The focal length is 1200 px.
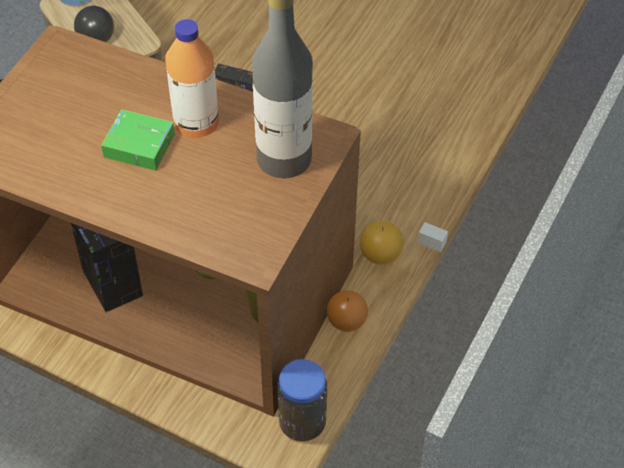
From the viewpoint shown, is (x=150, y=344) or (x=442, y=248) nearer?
(x=150, y=344)

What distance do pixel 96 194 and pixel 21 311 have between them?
0.365 metres

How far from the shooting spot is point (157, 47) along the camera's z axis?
1.999 metres

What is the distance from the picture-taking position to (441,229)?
1.956 meters

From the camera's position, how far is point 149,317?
186.5 cm

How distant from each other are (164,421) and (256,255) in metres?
0.368

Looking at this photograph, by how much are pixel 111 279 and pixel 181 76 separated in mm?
388

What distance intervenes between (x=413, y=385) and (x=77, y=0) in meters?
1.127

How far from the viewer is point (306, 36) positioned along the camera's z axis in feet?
7.443

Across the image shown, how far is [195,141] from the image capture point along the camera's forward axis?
1666mm

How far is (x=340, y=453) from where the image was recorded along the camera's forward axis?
8.304 feet

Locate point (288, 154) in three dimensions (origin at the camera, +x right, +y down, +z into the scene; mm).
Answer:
(-31, -105, 1588)

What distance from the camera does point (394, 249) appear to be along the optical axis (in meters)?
1.906

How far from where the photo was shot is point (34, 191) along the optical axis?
1.611 m

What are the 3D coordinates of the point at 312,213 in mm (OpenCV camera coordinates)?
(1, -27, 1590)

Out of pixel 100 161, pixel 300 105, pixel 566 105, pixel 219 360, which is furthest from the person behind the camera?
pixel 566 105

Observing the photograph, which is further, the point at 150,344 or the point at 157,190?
the point at 150,344
